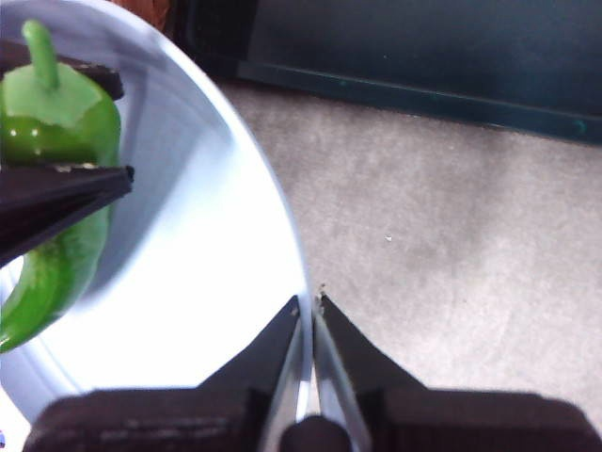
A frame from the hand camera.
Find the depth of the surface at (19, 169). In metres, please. 0.117 m
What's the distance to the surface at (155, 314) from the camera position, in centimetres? 17.4 cm
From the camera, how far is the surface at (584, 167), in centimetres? 17.7 cm
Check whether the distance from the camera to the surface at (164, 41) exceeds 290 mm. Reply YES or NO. NO
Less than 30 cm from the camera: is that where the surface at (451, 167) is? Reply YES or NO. YES
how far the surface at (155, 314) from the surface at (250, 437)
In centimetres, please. 12.5 cm
